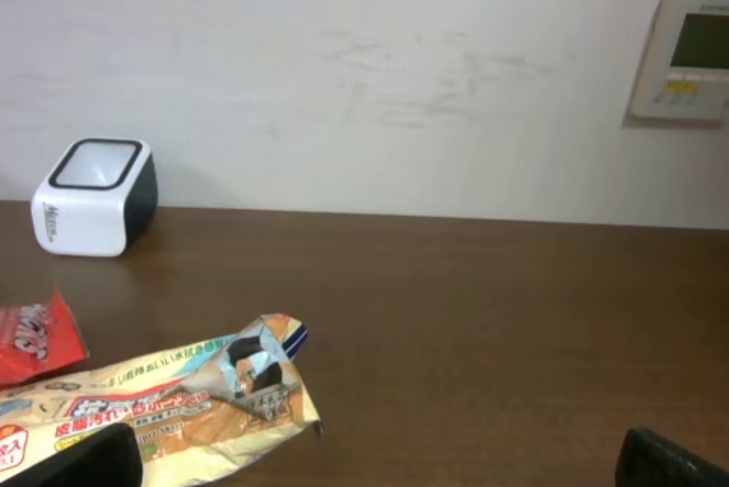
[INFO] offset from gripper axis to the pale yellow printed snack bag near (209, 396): left by 0.091m, then down by 0.100m
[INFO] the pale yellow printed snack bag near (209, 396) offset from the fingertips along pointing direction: 0.141m
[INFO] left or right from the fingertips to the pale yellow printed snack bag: left
